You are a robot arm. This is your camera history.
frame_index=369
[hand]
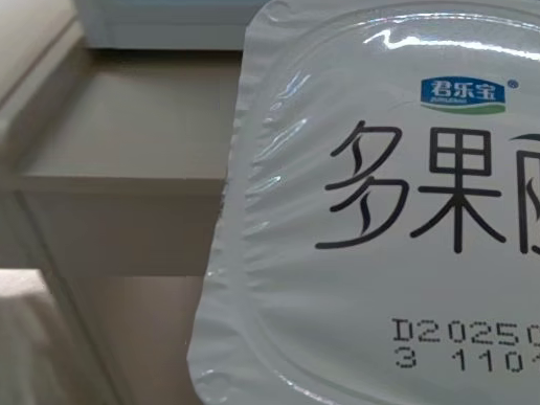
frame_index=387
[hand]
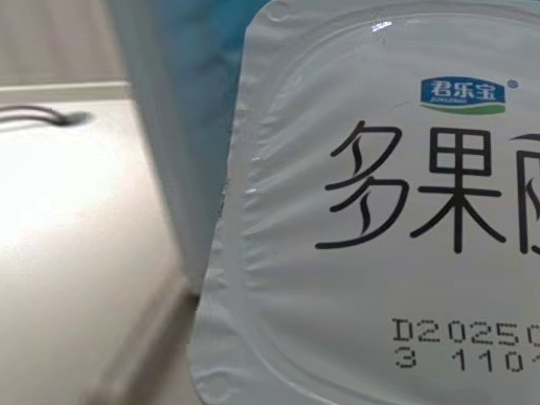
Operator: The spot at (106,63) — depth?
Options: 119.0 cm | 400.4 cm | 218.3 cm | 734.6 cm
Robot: 119.0 cm
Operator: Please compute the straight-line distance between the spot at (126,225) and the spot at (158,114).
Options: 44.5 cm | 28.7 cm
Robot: 28.7 cm
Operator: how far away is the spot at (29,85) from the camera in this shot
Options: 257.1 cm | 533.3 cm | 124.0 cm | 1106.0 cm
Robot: 124.0 cm
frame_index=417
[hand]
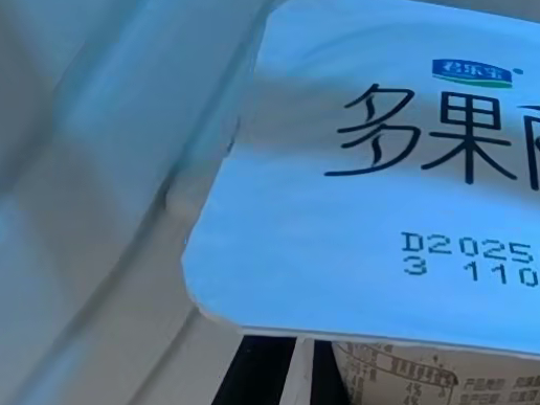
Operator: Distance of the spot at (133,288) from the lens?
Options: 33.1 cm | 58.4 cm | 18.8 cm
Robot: 18.8 cm
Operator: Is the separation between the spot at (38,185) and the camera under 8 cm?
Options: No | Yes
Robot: No
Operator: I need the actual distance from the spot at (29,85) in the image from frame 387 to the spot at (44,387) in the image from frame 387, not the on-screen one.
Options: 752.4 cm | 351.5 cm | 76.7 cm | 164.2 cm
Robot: 76.7 cm
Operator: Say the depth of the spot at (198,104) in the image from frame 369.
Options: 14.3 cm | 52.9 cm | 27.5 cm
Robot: 52.9 cm
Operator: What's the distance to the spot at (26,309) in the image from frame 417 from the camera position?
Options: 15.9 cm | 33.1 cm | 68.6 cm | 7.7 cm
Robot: 15.9 cm
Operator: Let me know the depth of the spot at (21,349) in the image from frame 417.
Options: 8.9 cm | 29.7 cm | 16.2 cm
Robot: 16.2 cm
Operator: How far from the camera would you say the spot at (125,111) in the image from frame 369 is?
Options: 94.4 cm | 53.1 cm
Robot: 53.1 cm
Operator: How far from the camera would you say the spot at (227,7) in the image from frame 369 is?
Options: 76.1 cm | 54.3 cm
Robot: 54.3 cm
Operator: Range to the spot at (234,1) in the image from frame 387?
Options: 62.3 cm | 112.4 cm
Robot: 62.3 cm
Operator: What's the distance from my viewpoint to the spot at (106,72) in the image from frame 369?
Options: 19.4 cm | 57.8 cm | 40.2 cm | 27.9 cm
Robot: 57.8 cm
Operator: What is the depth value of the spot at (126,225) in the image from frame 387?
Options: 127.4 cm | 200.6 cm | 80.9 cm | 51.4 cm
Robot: 80.9 cm
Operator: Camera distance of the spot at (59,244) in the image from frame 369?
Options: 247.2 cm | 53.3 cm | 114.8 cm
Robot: 53.3 cm
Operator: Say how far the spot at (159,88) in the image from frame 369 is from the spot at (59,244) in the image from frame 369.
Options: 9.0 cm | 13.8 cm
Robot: 13.8 cm
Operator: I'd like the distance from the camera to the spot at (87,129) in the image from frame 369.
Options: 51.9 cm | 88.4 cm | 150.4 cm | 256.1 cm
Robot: 51.9 cm
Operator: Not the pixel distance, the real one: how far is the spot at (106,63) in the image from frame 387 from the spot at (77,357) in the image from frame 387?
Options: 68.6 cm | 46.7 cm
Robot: 68.6 cm
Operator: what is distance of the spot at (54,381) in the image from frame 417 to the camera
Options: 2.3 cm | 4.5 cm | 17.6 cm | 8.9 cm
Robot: 17.6 cm
